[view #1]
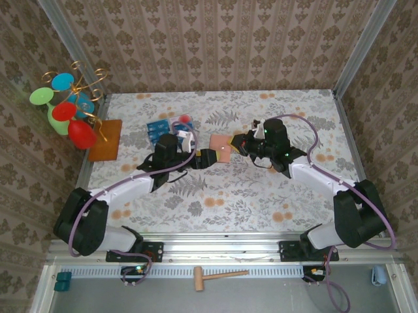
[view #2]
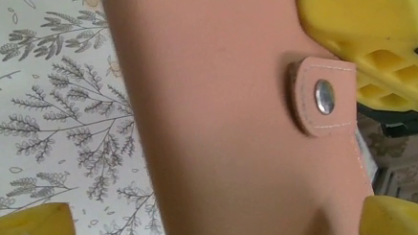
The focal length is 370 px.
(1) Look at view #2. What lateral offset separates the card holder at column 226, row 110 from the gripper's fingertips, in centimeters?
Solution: Close to 0.2cm right.
